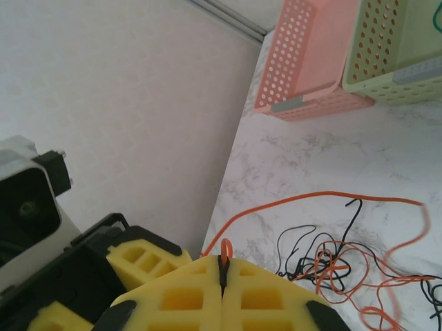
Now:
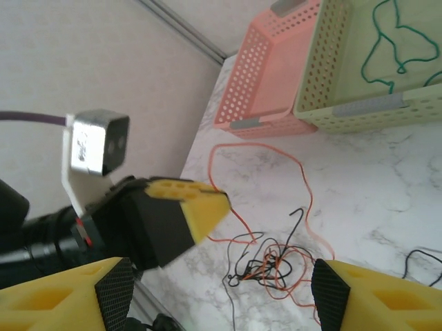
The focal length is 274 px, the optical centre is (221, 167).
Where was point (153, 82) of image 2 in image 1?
[191, 71]
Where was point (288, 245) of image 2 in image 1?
[345, 242]
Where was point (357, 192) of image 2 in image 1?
[432, 177]
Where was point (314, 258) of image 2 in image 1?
[378, 258]
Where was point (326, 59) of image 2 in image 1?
[383, 14]
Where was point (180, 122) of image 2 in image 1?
[223, 109]
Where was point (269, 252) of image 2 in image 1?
[323, 250]
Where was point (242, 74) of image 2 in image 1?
[282, 49]
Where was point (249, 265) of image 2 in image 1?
[301, 263]
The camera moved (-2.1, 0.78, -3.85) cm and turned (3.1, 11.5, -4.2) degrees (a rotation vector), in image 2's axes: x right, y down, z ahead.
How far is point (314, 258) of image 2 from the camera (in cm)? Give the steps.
Match in image 1: (378, 258)
Lens distortion: small
With the camera's turn undone = (378, 258) rotated by (-3.1, -11.5, 4.2) degrees = (307, 275)
Parallax in y = 275 − 258 = 17 px
Pixels from centre = 275 − 167 = 108 px
Depth = (focal length × move down − pixels from centre × move ahead) / parallax = (274 × 0.78 − 108 × (-3.85)) / 17 = (213.72 − (-415.8)) / 17 = 629.52 / 17 = 37.0 cm
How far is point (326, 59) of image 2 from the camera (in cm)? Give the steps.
Match in image 1: (383, 14)
Lens distortion: small
With the camera's turn undone = (383, 14) rotated by (-3.1, -11.5, 4.2) degrees = (322, 55)
Parallax in x = 322 − 326 = -4 px, too small to triangulate
Depth by eye ≈ 44.7 cm
